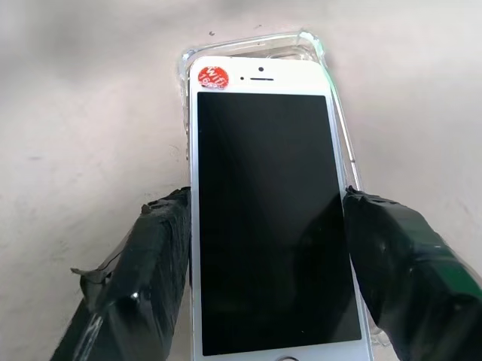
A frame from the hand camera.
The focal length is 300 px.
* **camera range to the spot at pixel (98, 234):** 102 mm
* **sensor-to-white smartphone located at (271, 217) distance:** 97 mm
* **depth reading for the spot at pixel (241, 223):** 95 mm
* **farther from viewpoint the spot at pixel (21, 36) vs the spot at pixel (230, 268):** the spot at pixel (21, 36)
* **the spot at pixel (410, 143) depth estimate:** 121 mm
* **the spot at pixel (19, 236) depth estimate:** 100 mm
